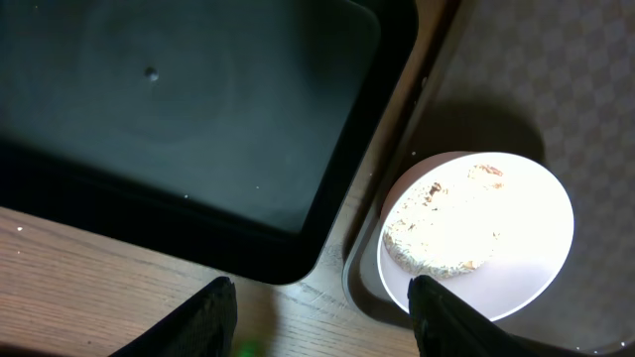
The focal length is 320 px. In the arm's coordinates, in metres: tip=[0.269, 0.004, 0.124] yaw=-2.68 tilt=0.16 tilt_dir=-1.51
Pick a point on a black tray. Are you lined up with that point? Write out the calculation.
Black tray: at (169, 179)
Going straight down, the gripper lands at: (307, 168)
Error right in the image ≈ -0.095 m
Error up in the image ≈ -0.007 m
Image right, in the arm's axes = (cos(yaw), sin(yaw)) = (cos(-2.68), sin(-2.68)) = (-0.895, -0.445)
Image up, in the arm's axes = (-sin(yaw), cos(yaw)) = (0.445, -0.895)
Move = error right · image right + error up · image up = -0.095 · (-0.895, -0.445) + (-0.007) · (0.445, -0.895) = (0.082, 0.049) m
New position = tip + move = (0.269, 0.004) + (0.082, 0.049) = (0.351, 0.053) m
Length of the move = √(0.082² + 0.049²) = 0.096 m
Lined up (within 0.02 m)? 0.096 ≥ 0.02, so no
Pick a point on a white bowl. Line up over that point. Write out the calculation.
White bowl: at (501, 287)
Going straight down, the gripper lands at: (307, 168)
Error right in the image ≈ 0.137 m
Error up in the image ≈ -0.081 m
Image right, in the arm's axes = (cos(yaw), sin(yaw)) = (cos(-2.68), sin(-2.68)) = (-0.895, -0.445)
Image up, in the arm's axes = (-sin(yaw), cos(yaw)) = (0.445, -0.895)
Move = error right · image right + error up · image up = 0.137 · (-0.895, -0.445) + (-0.081) · (0.445, -0.895) = (-0.159, 0.012) m
New position = tip + move = (0.269, 0.004) + (-0.159, 0.012) = (0.110, 0.016) m
Length of the move = √((-0.159)² + 0.012²) = 0.159 m
Lined up before moving (within 0.02 m)? 0.159 ≥ 0.02, so no
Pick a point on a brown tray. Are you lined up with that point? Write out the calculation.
Brown tray: at (571, 322)
Going straight down, the gripper lands at: (307, 168)
Error right in the image ≈ 0.232 m
Error up in the image ≈ -0.144 m
Image right, in the arm's axes = (cos(yaw), sin(yaw)) = (cos(-2.68), sin(-2.68)) = (-0.895, -0.445)
Image up, in the arm's axes = (-sin(yaw), cos(yaw)) = (0.445, -0.895)
Move = error right · image right + error up · image up = 0.232 · (-0.895, -0.445) + (-0.144) · (0.445, -0.895) = (-0.272, 0.026) m
New position = tip + move = (0.269, 0.004) + (-0.272, 0.026) = (-0.003, 0.030) m
Length of the move = √((-0.272)² + 0.026²) = 0.273 m
Lined up (within 0.02 m)? 0.273 ≥ 0.02, so no
